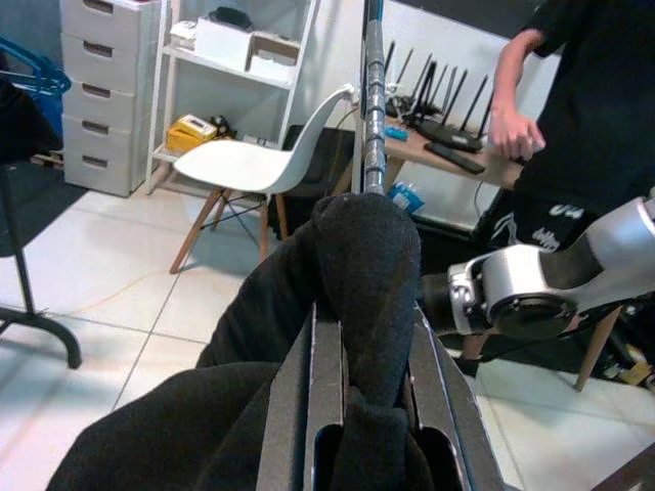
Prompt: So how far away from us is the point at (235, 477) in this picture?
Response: 6.9 centimetres

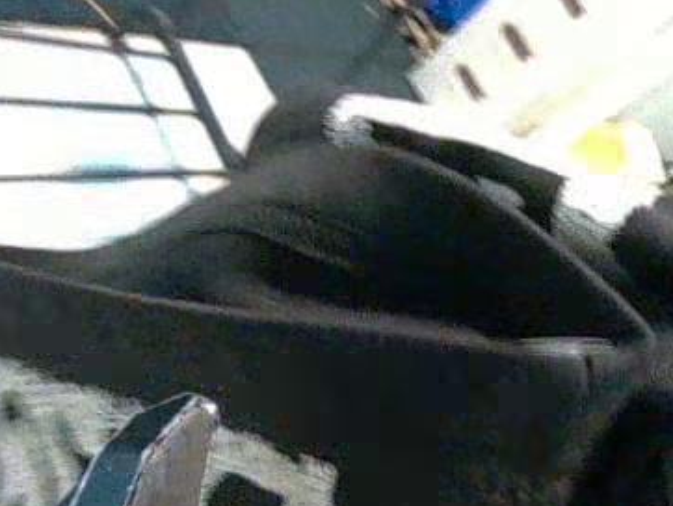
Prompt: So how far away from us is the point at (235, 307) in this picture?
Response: 12.6 centimetres

